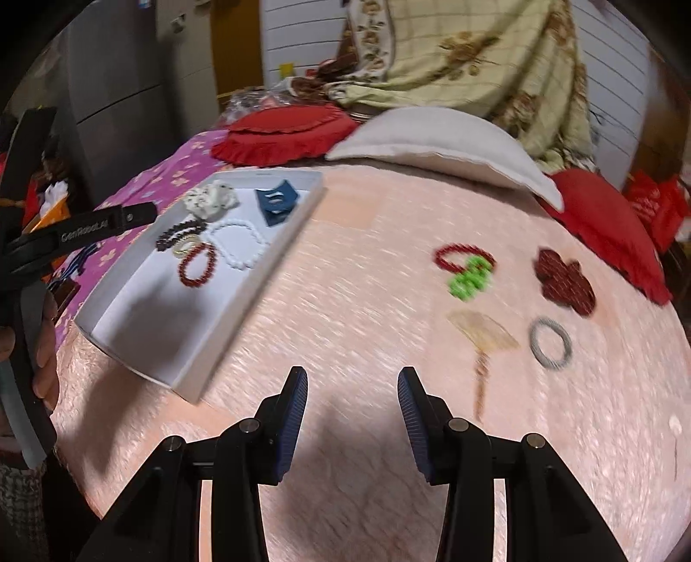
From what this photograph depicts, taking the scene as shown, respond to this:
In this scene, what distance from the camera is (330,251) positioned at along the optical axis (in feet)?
0.934

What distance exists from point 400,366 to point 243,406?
0.404ft

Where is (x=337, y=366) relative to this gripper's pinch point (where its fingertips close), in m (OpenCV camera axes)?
(-0.009, 0.009, 0.071)

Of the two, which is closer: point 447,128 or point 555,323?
point 555,323

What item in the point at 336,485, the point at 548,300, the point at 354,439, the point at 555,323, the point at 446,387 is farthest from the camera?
the point at 548,300

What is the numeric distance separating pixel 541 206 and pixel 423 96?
59.1 cm

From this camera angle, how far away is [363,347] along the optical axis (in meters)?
0.211

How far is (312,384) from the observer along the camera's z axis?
0.191 meters

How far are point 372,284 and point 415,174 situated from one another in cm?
29.2

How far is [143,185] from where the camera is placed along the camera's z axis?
0.476 metres

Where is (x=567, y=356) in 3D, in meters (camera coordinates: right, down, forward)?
(0.222, 0.050, 0.198)

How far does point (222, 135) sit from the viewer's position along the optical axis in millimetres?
644

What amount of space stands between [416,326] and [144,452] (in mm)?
256

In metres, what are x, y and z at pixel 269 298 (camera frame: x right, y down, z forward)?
(-0.073, -0.008, 0.242)

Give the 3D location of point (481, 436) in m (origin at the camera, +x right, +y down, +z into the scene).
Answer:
(0.044, 0.043, 0.073)

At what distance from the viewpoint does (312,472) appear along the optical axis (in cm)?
14.9

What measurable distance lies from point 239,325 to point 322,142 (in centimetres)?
38.5

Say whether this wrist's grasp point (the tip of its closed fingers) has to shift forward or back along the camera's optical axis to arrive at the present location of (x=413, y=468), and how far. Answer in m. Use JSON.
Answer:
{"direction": "forward", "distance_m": 0.021}

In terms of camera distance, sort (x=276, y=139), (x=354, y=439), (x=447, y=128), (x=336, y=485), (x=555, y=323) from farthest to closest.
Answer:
(x=276, y=139), (x=447, y=128), (x=555, y=323), (x=354, y=439), (x=336, y=485)

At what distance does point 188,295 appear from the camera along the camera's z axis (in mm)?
242

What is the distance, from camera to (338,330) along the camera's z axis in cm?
22.1

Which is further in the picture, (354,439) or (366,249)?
(366,249)

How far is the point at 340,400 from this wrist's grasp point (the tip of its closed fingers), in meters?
0.062

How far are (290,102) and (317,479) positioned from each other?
3.321 ft

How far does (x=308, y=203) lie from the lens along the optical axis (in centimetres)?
31.3

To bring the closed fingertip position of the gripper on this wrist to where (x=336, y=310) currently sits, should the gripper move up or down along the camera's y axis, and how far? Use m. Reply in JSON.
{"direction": "up", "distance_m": 0.033}

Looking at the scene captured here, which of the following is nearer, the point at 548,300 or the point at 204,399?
the point at 204,399
